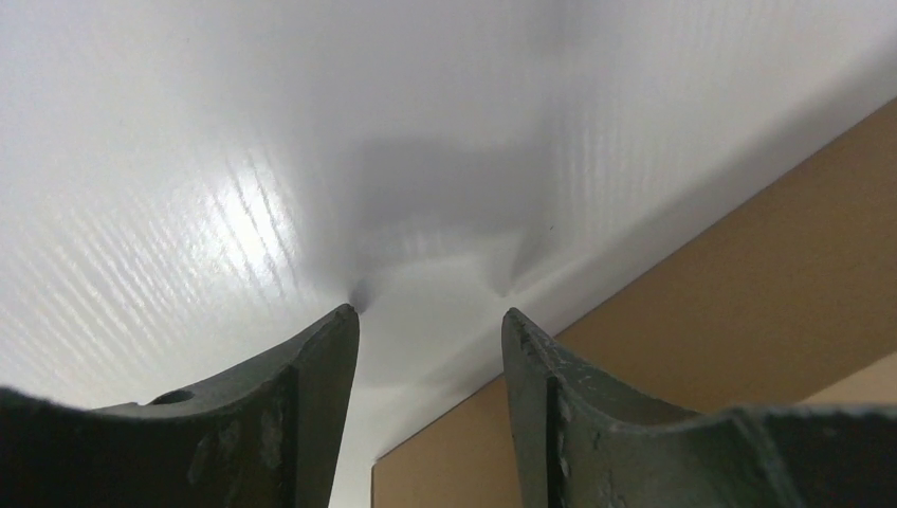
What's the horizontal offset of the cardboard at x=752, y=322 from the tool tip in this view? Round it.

right 8cm

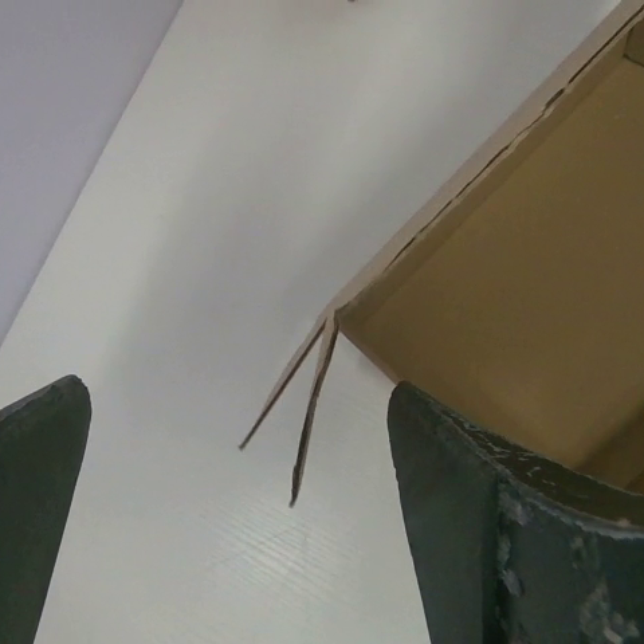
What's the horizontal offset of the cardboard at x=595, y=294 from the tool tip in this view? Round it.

right 21cm

